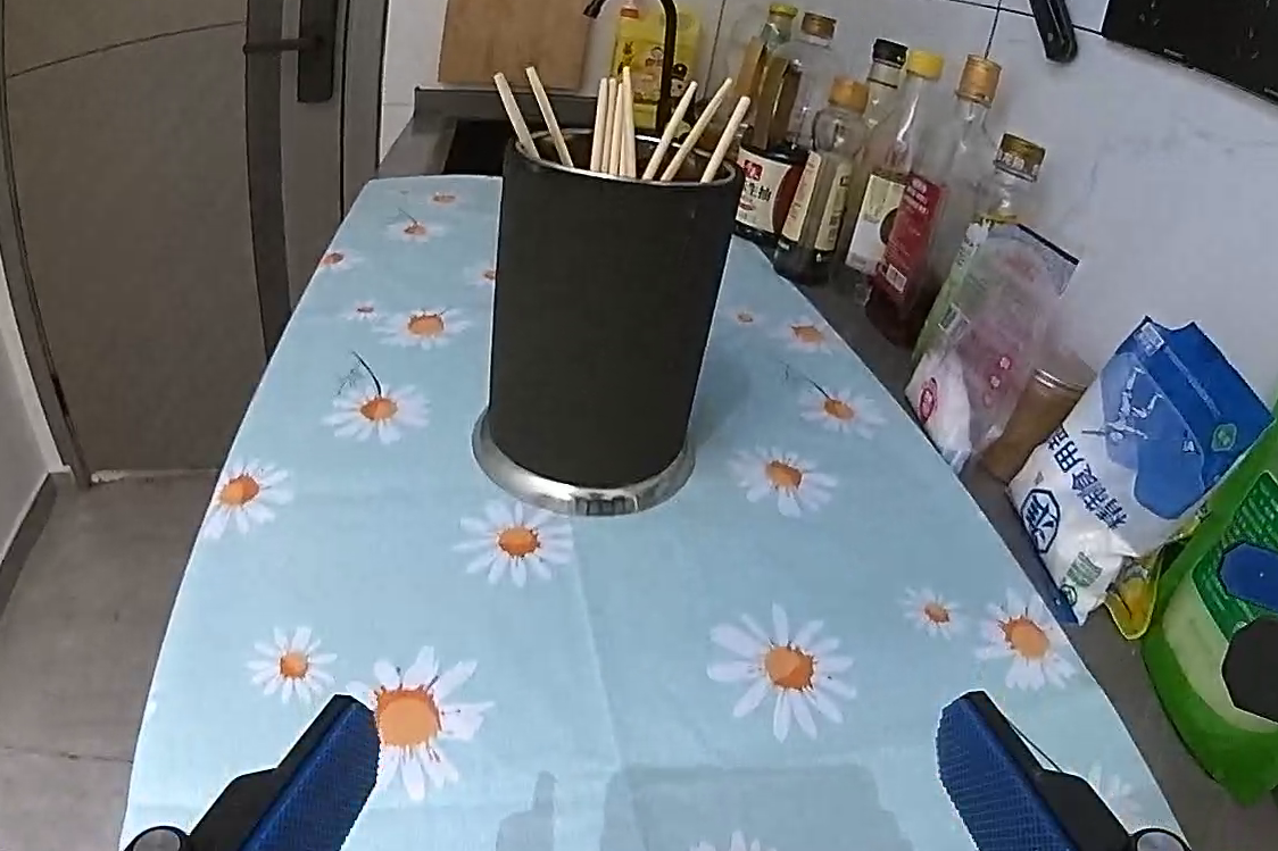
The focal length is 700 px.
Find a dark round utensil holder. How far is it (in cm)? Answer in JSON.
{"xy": [605, 267], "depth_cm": 26.6}
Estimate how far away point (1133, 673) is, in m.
0.314
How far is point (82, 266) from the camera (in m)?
1.046
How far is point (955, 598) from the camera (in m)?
0.335
